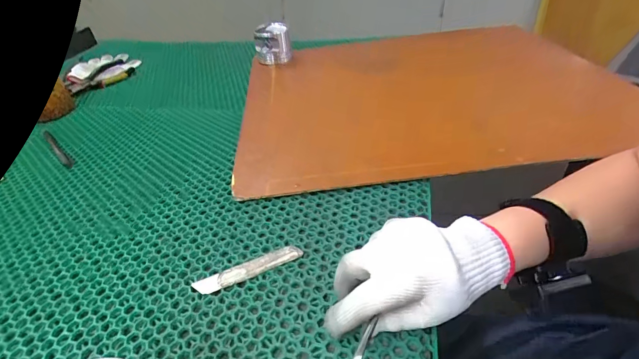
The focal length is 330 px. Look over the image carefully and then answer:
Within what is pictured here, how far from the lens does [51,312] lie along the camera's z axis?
30.3 centimetres

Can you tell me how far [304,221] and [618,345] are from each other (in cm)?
29.8

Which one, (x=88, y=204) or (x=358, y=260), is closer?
(x=358, y=260)

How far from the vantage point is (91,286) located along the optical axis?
0.322m

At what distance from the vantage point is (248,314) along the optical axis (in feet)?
0.945

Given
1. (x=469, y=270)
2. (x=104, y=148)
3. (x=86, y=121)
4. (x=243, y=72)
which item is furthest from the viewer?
(x=243, y=72)

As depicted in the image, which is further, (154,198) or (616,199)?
(154,198)

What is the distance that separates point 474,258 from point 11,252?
0.473 m

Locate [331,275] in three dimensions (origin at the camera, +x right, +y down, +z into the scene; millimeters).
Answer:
(11, 91, 312)

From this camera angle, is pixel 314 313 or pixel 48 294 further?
pixel 48 294

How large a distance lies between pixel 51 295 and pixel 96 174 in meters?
0.196

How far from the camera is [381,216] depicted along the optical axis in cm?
36.2

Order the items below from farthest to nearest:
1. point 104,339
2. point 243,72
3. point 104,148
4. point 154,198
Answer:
1. point 243,72
2. point 104,148
3. point 154,198
4. point 104,339

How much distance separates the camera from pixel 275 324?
280 millimetres

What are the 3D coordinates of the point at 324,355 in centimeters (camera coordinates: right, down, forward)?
(0.4, 13.8, 25.9)

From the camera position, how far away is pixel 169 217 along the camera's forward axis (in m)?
0.385

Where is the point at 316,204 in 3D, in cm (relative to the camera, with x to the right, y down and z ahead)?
(-0.4, 2.9, 38.3)

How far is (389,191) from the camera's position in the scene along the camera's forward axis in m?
0.389

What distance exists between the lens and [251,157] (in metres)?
0.446

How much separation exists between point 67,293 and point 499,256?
395mm

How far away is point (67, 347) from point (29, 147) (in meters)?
0.398

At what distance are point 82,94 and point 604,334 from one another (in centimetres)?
85.1

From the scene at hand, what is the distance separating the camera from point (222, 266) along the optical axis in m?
0.327
